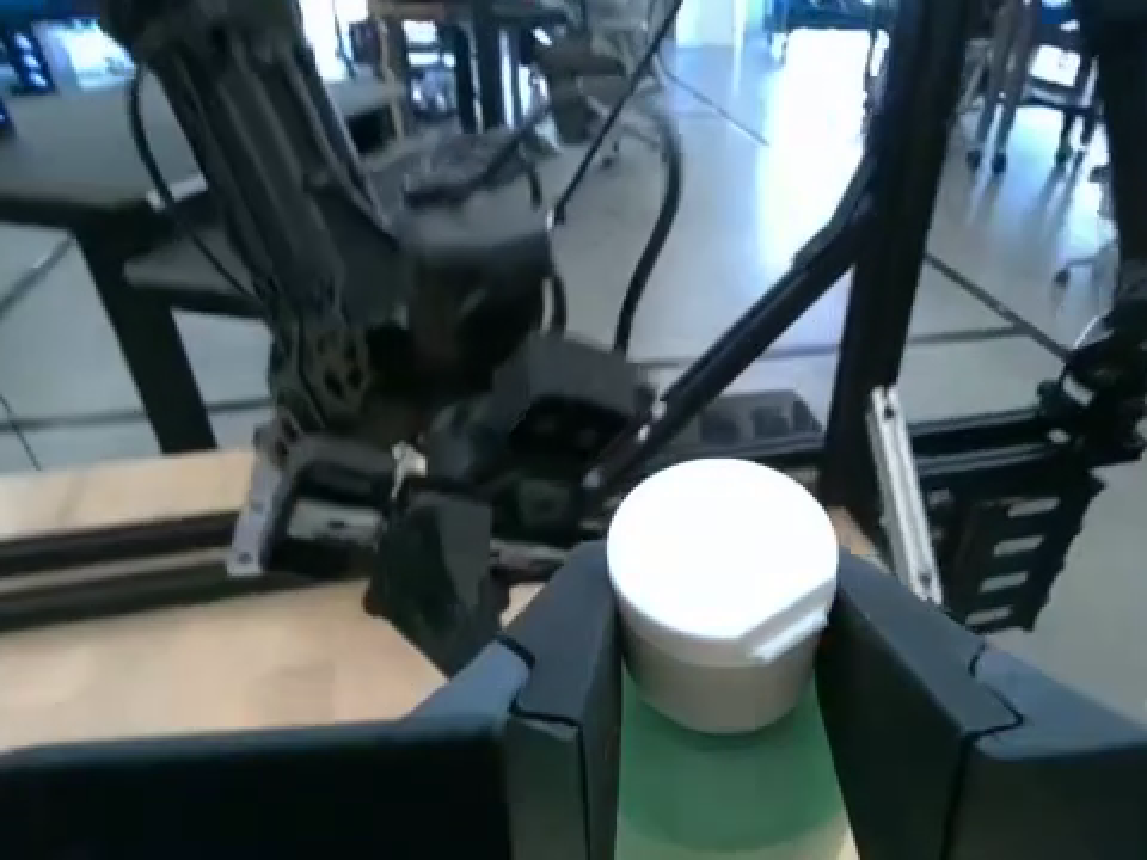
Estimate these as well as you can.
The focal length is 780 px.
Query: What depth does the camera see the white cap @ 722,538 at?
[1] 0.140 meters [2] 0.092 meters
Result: 2
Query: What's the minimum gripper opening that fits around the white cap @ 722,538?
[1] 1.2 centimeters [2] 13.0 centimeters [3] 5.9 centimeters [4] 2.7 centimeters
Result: 4
